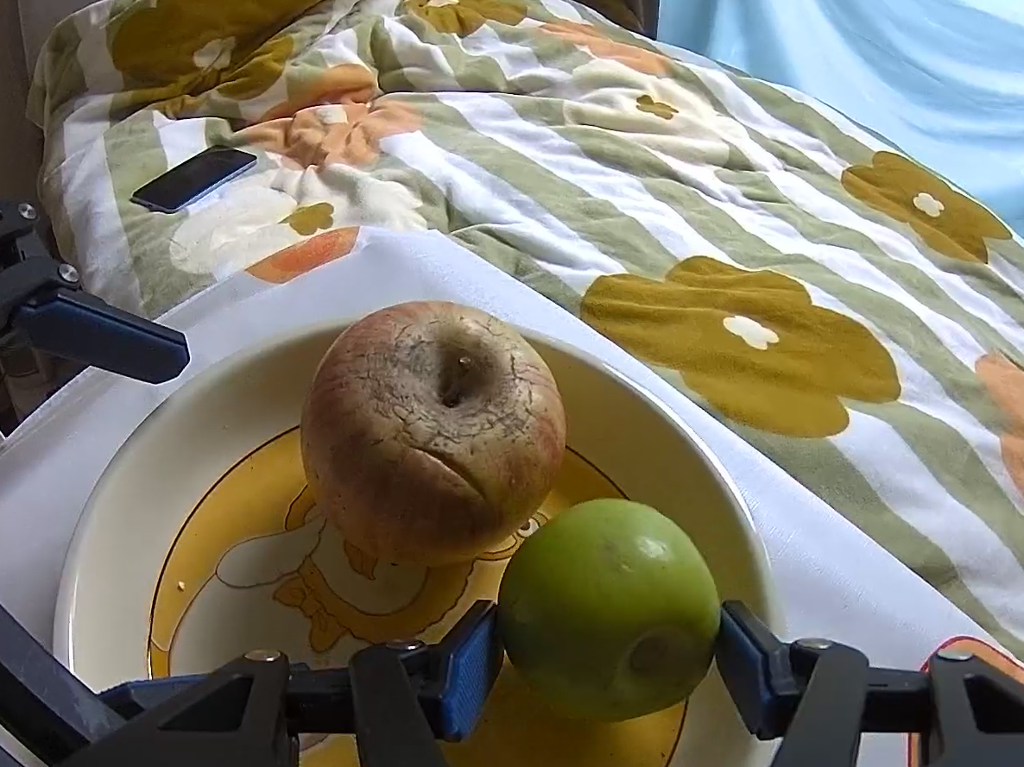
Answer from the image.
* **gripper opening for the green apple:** 44 millimetres
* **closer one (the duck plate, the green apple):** the green apple
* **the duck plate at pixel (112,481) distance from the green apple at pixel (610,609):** 148 millimetres
